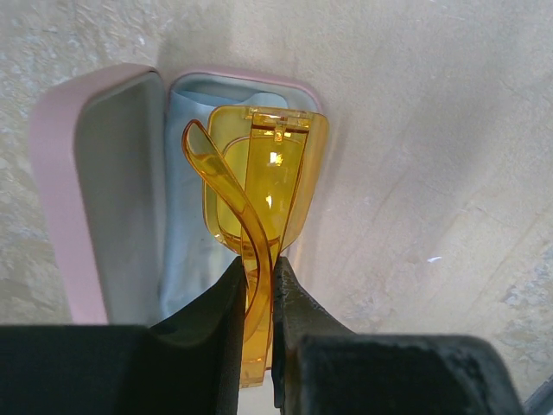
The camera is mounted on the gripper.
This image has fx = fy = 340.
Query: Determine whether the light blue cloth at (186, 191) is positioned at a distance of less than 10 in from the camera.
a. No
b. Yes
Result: b
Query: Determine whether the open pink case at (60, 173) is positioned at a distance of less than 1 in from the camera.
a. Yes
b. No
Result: b
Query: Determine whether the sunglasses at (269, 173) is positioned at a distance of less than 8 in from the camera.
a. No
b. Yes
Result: b
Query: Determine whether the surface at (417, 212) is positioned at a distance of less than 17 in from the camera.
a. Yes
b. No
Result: a
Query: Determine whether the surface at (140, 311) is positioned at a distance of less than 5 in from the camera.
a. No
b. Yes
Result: a
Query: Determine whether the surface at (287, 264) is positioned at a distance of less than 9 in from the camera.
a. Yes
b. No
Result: a
